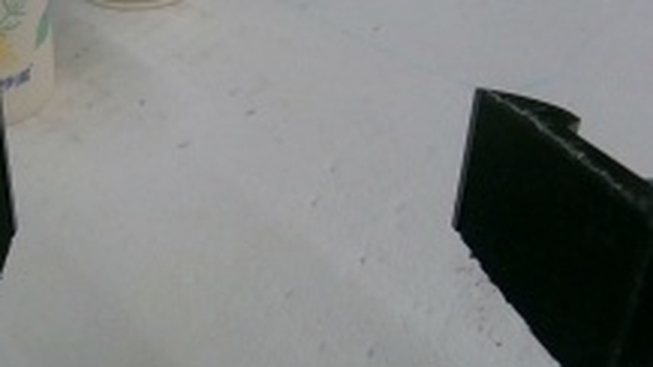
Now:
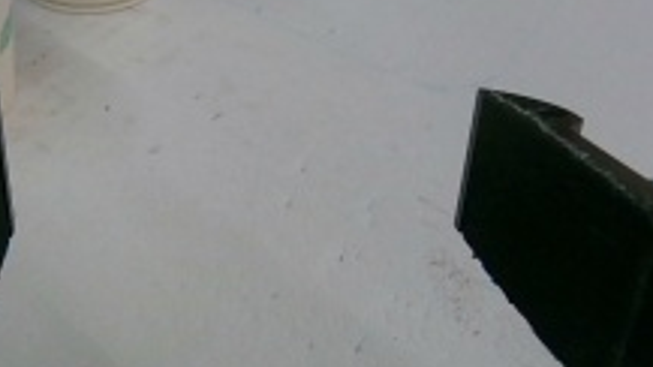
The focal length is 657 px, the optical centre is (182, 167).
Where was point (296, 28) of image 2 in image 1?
[340, 25]
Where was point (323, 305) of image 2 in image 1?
[339, 306]
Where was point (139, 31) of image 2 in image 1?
[181, 27]
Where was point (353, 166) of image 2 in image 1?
[385, 167]
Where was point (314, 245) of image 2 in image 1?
[336, 245]
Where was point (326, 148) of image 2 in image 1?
[359, 148]
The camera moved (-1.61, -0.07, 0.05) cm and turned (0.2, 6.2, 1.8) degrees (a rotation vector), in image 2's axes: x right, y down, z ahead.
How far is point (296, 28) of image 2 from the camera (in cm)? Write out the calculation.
Same point in image 1: (340, 25)
Lens distortion: small
Corrected for the turn = (340, 25) rotated by (-0.2, -6.2, -1.8) degrees = (262, 26)
Shift in x = 262 - 296 = -34 px
Pixels from centre = 262 - 182 = 80 px
Depth = (focal length * move right - pixels from centre * move ahead) / shift = (657 * (-1.61) - 80 * 0.05) / (-34) = (-1057.77 - 4) / (-34) = -1061.77 / (-34) = 31.2 cm
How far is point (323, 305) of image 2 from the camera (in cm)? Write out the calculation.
Same point in image 1: (339, 306)
Lens distortion: small
Corrected for the turn = (339, 306) rotated by (-0.2, -6.2, -1.8) degrees = (270, 302)
Shift in x = 270 - 323 = -53 px
Pixels from centre = 270 - 182 = 88 px
Depth = (focal length * move right - pixels from centre * move ahead) / shift = (657 * (-1.61) - 88 * 0.05) / (-53) = (-1057.77 - 4.4) / (-53) = -1062.17 / (-53) = 20.0 cm
